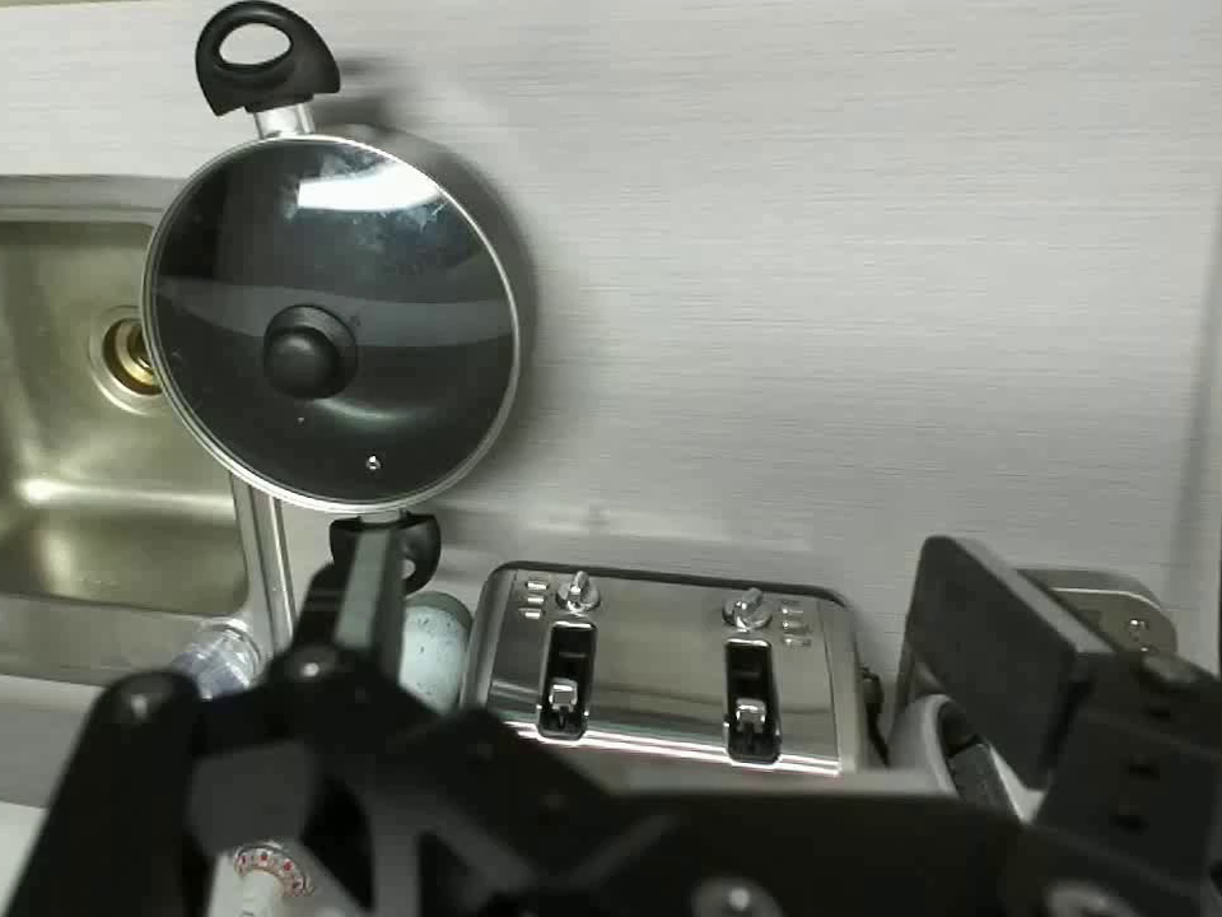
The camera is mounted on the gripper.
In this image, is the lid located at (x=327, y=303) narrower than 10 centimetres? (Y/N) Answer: N
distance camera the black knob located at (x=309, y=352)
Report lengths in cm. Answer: about 53.6 centimetres
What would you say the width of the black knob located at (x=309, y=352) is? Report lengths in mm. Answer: about 53 millimetres
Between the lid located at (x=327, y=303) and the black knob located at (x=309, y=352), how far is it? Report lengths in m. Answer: about 0.047 metres
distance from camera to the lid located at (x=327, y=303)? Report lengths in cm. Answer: about 56.9 centimetres
